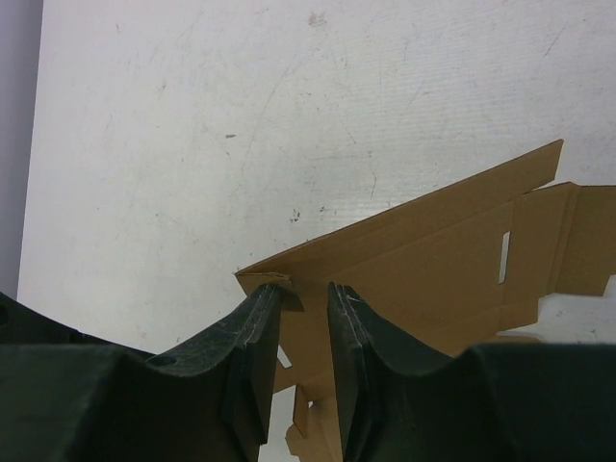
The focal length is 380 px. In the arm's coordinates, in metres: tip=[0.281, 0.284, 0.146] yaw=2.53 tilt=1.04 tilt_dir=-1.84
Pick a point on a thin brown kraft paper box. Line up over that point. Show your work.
Thin brown kraft paper box: pixel (422, 260)
Spot straight below the gripper: (316, 276)
Error right in the image ≈ 0.036 m
Error up in the image ≈ 0.007 m
Image right, in the arm's axes = (cos(yaw), sin(yaw)) = (cos(2.53), sin(2.53)) = (-0.819, 0.574)
Image up, in the arm's axes = (-sin(yaw), cos(yaw)) = (-0.574, -0.819)
Move = error right × image right + error up × image up = 0.036 × (-0.819, 0.574) + 0.007 × (-0.574, -0.819) = (-0.034, 0.015) m
New position = tip + move = (0.281, 0.284) + (-0.034, 0.015) = (0.247, 0.299) m
Length of the move = √((-0.034)² + 0.015²) = 0.037 m
Lined up already (within 0.02 m)? 0.037 ≥ 0.02, so no
